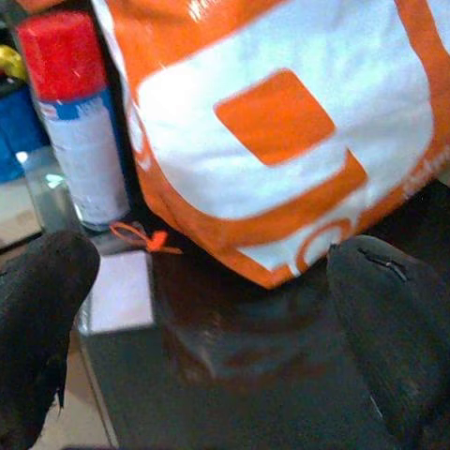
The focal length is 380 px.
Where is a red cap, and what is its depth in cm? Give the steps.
Position in the image: (60, 46)
Opposite edges: (26, 64), (99, 47)
Apparent span = √((99 − 26)² + (64 − 47)²) = 75 px
Actual span ≈ 5.6 cm
Depth = focal length × actual span / apparent span = 380 × 5.6 / 75 = 28.4 cm
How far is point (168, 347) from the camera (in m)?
0.319
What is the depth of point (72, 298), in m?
0.084
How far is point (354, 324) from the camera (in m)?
0.086
